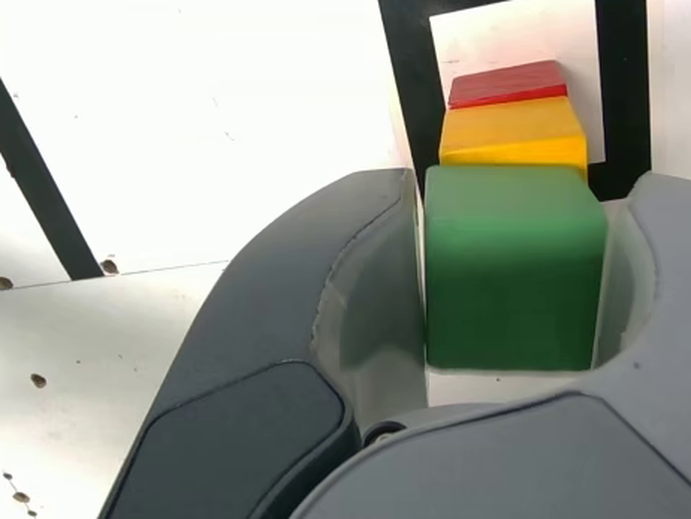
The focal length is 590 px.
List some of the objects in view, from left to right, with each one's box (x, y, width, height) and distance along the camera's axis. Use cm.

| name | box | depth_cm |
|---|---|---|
| yellow block | [440, 97, 148, 81] | 16.5 |
| red block | [449, 60, 118, 49] | 20.3 |

